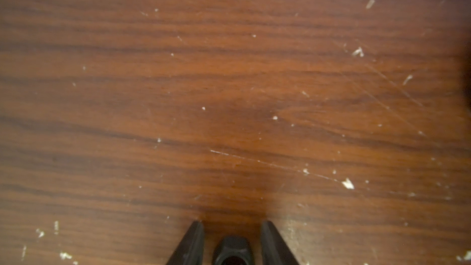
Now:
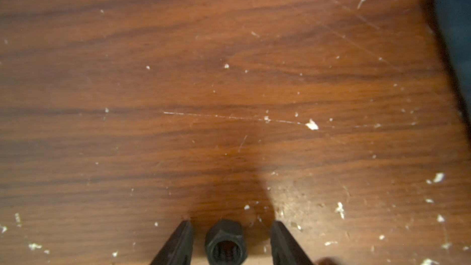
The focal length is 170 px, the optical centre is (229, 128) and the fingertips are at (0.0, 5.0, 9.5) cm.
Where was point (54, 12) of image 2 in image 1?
[130, 49]
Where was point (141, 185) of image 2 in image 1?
[176, 214]
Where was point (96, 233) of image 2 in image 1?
[125, 254]
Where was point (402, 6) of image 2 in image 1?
[445, 89]
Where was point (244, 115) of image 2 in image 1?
[285, 165]
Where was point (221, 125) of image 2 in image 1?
[262, 170]
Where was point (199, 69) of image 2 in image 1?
[249, 117]
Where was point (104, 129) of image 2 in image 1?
[153, 157]
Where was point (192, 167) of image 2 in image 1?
[228, 205]
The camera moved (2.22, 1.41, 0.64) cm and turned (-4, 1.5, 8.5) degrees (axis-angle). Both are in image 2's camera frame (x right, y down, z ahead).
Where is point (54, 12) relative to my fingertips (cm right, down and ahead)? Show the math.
In image 1: (130, 49)
Lens distortion: small
With the camera's turn undone = (130, 49) rotated by (4, -1.5, -8.5) degrees = (108, 50)
Disparity in x = 108 − 54 = 54 px
Pixels from centre = 108 − 229 = -121 px
Depth = (focal length × move right − pixels from centre × move ahead) / disparity = (170 × 2.22 − (-121) × 0.64) / 54 = (377.4 − (-77.44)) / 54 = 454.84 / 54 = 8.4 cm
Right of the camera ≈ -8.7 cm
Down from the camera ≈ -5.4 cm
Offset = (right, down, depth) − fingertips = (-8.7, -5.4, 8.4) − (0.0, 5.0, 9.5) = (-8.7, -10.4, -1.1) cm
Between the fingers? no
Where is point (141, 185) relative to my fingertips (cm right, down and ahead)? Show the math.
In image 1: (176, 214)
Lens distortion: small
With the camera's turn undone = (176, 214) rotated by (4, -1.5, -8.5) degrees = (185, 207)
Disparity in x = 185 − 141 = 44 px
Pixels from centre = 185 − 229 = -44 px
Depth = (focal length × move right − pixels from centre × move ahead) / disparity = (170 × 2.22 − (-44) × 0.64) / 44 = (377.4 − (-28.16)) / 44 = 405.56 / 44 = 9.2 cm
Right of the camera ≈ -4.8 cm
Down from the camera ≈ 2.9 cm
Offset = (right, down, depth) − fingertips = (-4.8, 2.9, 9.2) − (0.0, 5.0, 9.5) = (-4.8, -2.1, -0.3) cm
Between the fingers? no
